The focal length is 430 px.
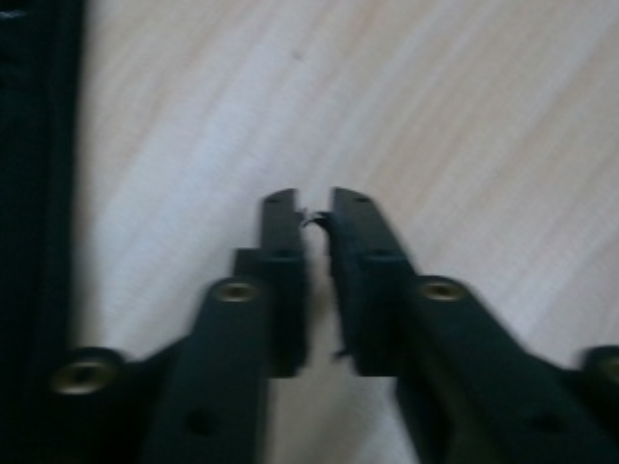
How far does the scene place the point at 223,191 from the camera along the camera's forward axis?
0.422 ft

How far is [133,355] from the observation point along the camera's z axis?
110mm

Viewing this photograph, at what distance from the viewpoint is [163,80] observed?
141 mm

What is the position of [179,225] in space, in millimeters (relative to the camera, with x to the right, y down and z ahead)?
(-38, -2, 124)

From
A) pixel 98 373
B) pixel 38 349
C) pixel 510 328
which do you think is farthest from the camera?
pixel 510 328

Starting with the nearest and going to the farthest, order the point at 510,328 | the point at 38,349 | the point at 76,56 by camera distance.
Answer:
1. the point at 38,349
2. the point at 510,328
3. the point at 76,56

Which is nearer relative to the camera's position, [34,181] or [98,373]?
[98,373]

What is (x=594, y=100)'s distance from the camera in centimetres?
14.5

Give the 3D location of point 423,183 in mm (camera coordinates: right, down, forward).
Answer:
(34, -15, 133)

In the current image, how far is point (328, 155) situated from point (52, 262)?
0.273 ft

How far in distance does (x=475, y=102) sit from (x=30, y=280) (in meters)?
0.14

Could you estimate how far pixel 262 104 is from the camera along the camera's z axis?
0.14 m

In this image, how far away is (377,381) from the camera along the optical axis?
0.12 metres

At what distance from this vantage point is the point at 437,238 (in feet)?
0.42

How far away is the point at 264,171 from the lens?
5.18 inches

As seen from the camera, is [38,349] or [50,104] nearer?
[38,349]

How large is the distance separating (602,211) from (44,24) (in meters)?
0.19

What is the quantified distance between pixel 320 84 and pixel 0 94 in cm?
10.0

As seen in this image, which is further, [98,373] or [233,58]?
[233,58]

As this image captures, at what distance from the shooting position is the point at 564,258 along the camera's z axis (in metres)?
0.13

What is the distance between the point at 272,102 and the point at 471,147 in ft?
0.21

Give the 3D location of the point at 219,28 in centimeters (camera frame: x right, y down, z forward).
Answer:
(-3.2, -7.2, 14.9)

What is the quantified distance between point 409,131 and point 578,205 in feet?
0.18
